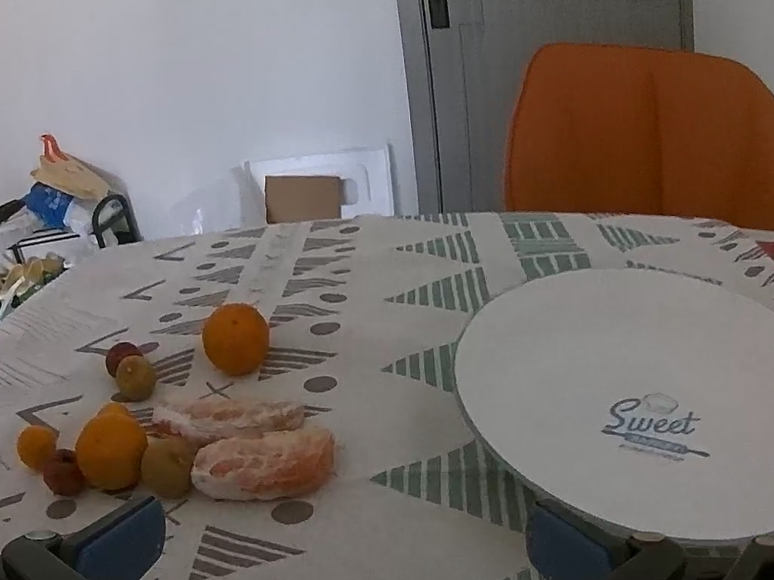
1. Looking at this image, is the white plate at (732, 414) placed to the right or the left of the peeled citrus segment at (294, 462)? Format: JSON
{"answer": "right"}
2. Which direction, right or left, gets the white plate at (732, 414) over to the small orange fruit at (37, 441)? Format: JSON
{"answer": "left"}
